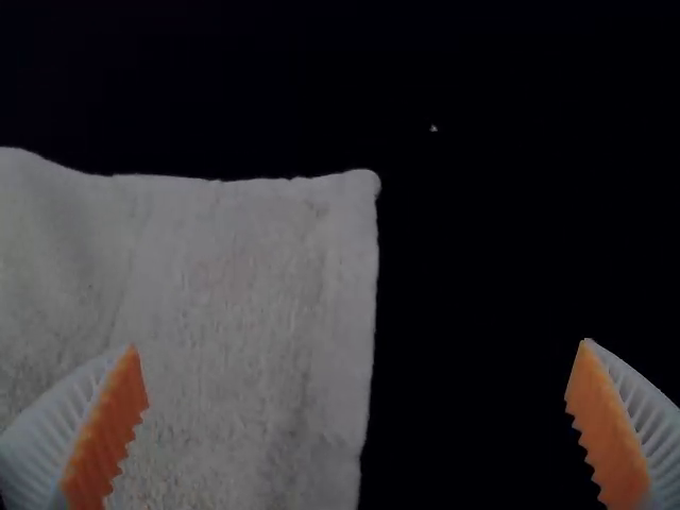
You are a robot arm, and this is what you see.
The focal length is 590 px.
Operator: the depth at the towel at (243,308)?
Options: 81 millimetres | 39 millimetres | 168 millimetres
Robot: 168 millimetres
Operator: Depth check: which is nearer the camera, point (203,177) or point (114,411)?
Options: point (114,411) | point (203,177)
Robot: point (114,411)
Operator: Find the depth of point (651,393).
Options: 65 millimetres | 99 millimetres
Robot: 99 millimetres
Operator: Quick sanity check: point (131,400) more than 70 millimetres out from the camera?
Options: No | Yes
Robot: Yes
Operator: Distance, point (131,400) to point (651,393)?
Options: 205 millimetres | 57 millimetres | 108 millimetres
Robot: 108 millimetres
